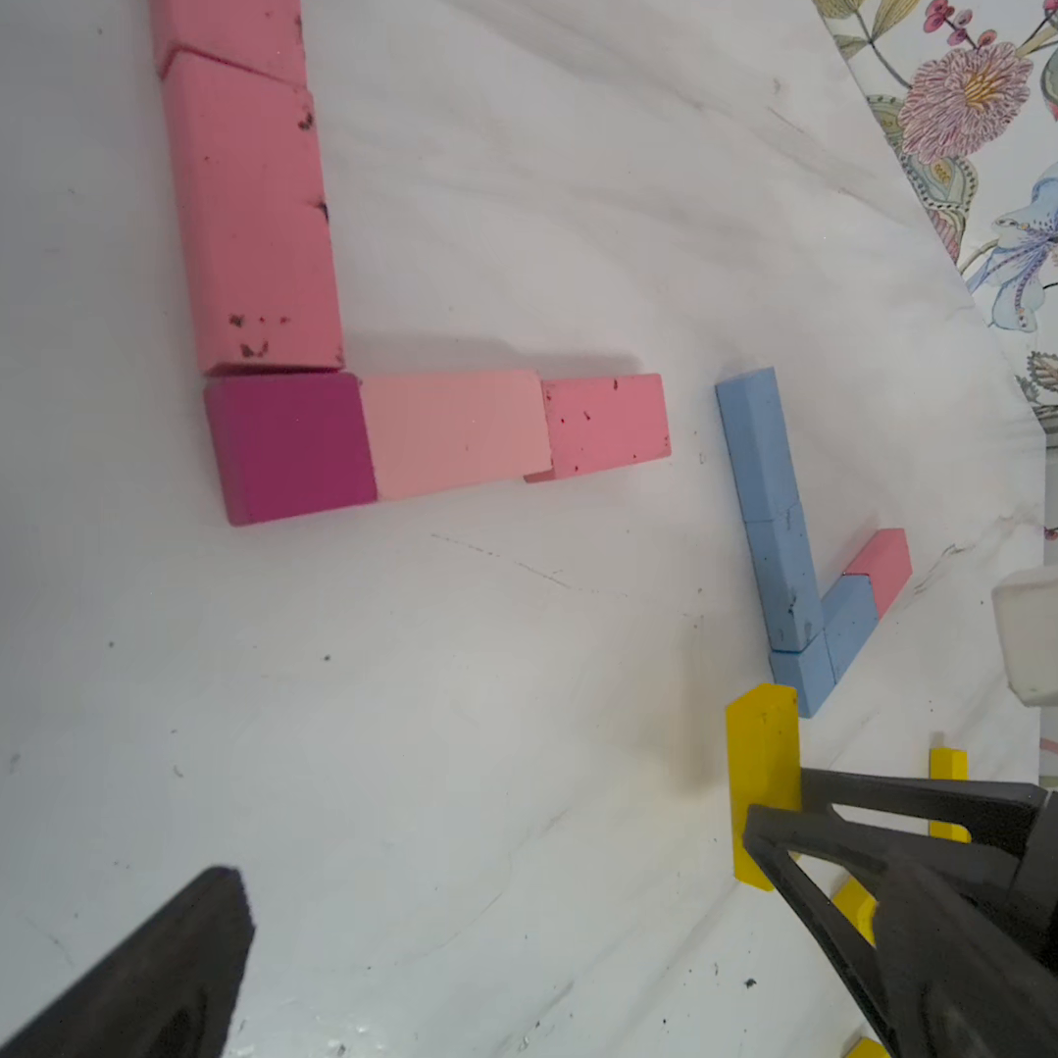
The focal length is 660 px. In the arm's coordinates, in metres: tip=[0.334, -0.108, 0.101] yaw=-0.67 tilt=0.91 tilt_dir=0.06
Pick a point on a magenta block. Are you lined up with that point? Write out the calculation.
Magenta block: at (288, 450)
Where the gripper would land, going straight down: (305, 781)
Error right in the image ≈ -0.014 m
Error up in the image ≈ 0.072 m
Image right, in the arm's axes = (cos(yaw), sin(yaw)) = (cos(-0.67), sin(-0.67)) = (0.784, -0.621)
Image up, in the arm's axes = (-sin(yaw), cos(yaw)) = (0.621, 0.784)
Move = error right * image right + error up * image up = -0.014 * (0.784, -0.621) + 0.072 * (0.621, 0.784) = (0.034, 0.065) m
New position = tip + move = (0.334, -0.108) + (0.034, 0.065) = (0.368, -0.043) m
Distance to move = sqrt(0.034^2 + 0.065^2) = 0.073 m
Lined up (within 0.02 m)? 0.073 >= 0.02, so no
